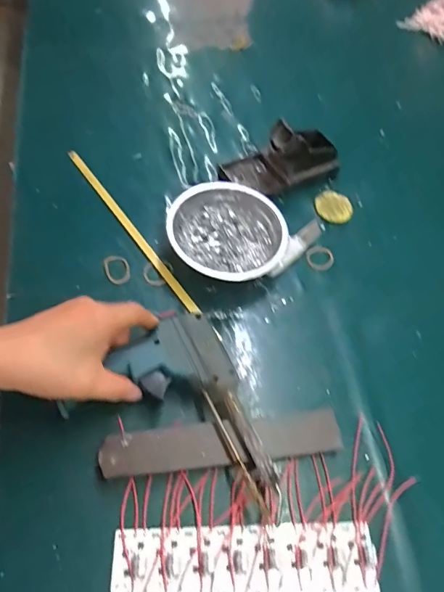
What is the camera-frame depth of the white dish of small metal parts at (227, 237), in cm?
45.1
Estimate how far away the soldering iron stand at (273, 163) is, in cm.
51.4
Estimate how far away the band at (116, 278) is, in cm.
43.9
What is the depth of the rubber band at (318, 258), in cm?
47.5
